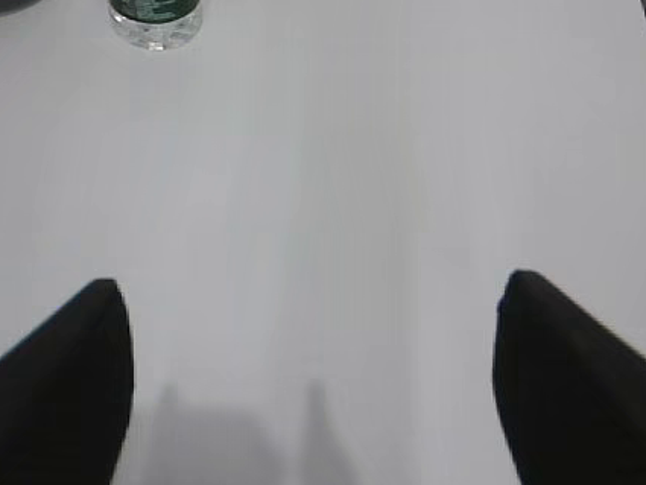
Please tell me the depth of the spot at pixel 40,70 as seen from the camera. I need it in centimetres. 45.9cm
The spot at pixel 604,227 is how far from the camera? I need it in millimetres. 430mm
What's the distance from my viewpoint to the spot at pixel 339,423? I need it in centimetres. 35.1cm
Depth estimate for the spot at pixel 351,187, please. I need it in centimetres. 42.9cm
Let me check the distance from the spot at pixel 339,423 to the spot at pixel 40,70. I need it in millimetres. 284mm
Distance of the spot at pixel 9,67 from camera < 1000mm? yes
